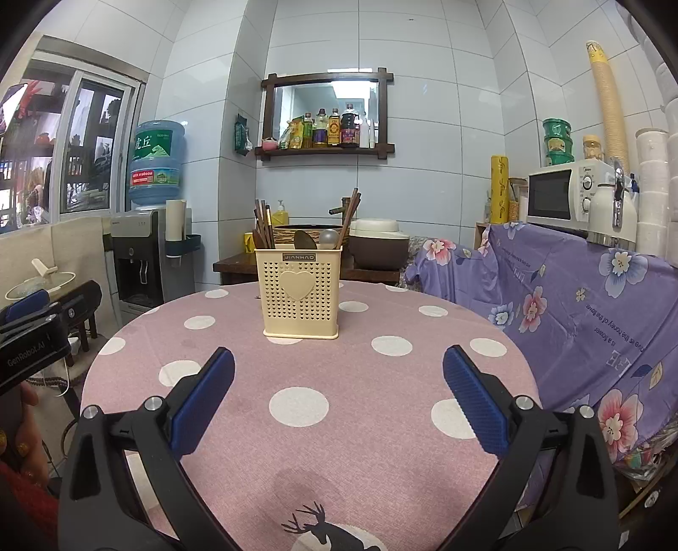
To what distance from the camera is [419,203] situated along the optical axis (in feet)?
4.40

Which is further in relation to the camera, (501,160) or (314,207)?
(314,207)

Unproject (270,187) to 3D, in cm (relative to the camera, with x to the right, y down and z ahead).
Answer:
(-39.3, -50.2, 141.1)

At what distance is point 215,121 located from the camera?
965mm

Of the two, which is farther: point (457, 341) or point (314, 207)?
point (314, 207)

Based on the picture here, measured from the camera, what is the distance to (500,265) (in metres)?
0.98

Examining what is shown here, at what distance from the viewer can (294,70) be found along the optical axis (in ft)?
4.01

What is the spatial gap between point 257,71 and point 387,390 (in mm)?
1691

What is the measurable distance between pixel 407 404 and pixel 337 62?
5.531 ft

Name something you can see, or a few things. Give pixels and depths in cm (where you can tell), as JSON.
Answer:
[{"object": "microwave", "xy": [559, 197]}, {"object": "cream perforated utensil holder", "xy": [301, 293], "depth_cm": 42.0}, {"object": "purple floral cloth", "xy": [593, 305]}, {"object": "wooden spoon", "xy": [305, 240], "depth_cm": 43.9}, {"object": "metal spoon", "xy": [329, 238], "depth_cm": 45.4}]

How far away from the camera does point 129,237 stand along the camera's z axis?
2.738ft

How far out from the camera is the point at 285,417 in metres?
0.25

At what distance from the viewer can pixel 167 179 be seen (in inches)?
35.24

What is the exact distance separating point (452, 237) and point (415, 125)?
0.67 m

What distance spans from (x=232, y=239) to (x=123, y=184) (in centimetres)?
68.6

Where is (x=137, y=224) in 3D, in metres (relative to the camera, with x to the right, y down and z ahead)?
(-0.816, -0.204, 0.813)

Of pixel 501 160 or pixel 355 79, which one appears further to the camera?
pixel 355 79

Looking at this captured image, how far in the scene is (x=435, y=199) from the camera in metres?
1.32
